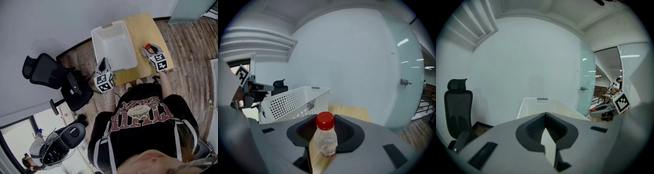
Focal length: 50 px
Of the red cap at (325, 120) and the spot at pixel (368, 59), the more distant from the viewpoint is the spot at pixel (368, 59).
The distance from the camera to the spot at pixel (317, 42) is 761 mm.
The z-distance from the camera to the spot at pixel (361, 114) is 332 mm.
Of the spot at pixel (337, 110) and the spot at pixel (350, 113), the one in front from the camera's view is the spot at pixel (350, 113).
